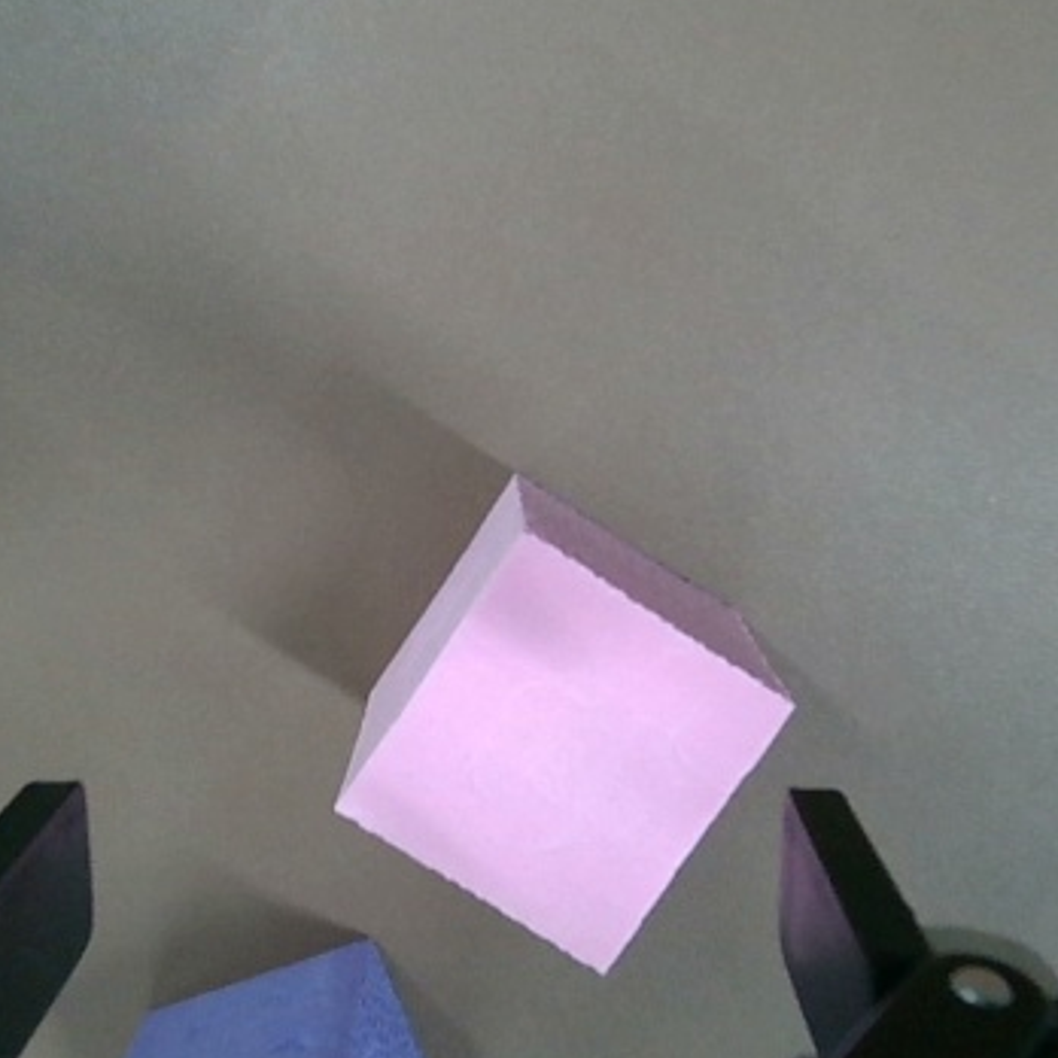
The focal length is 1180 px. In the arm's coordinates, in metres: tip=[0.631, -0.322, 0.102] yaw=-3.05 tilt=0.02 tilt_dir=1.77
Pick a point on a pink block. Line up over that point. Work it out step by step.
Pink block: pixel (576, 706)
Where the gripper would land: (450, 725)
Error right in the picture ≈ 0.022 m
Error up in the picture ≈ 0.003 m
Picture right, in the arm's axes = (cos(yaw), sin(yaw)) = (cos(-3.05), sin(-3.05)) = (-0.996, -0.091)
Picture up, in the arm's axes = (-sin(yaw), cos(yaw)) = (0.091, -0.996)
Move = error right * picture right + error up * picture up = 0.022 * (-0.996, -0.091) + 0.003 * (0.091, -0.996) = (-0.022, -0.005) m
Goal = tip + move = (0.631, -0.322) + (-0.022, -0.005) = (0.609, -0.327) m
Distance to move = sqrt((-0.022)^2 + (-0.005)^2) = 0.023 m
Lined up already (within 0.02 m)? 0.023 >= 0.02, so no
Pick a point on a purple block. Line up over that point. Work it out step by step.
Purple block: pixel (293, 1047)
Where the gripper would land: (450, 725)
Error right in the picture ≈ -0.038 m
Error up in the picture ≈ -0.082 m
Picture right, in the arm's axes = (cos(yaw), sin(yaw)) = (cos(-3.05), sin(-3.05)) = (-0.996, -0.091)
Picture up, in the arm's axes = (-sin(yaw), cos(yaw)) = (0.091, -0.996)
Move = error right * picture right + error up * picture up = -0.038 * (-0.996, -0.091) + (-0.082) * (0.091, -0.996) = (0.030, 0.085) m
Goal = tip + move = (0.631, -0.322) + (0.030, 0.085) = (0.661, -0.237) m
Distance to move = sqrt(0.030^2 + 0.085^2) = 0.090 m
Lined up already (within 0.02 m)? 0.090 >= 0.02, so no
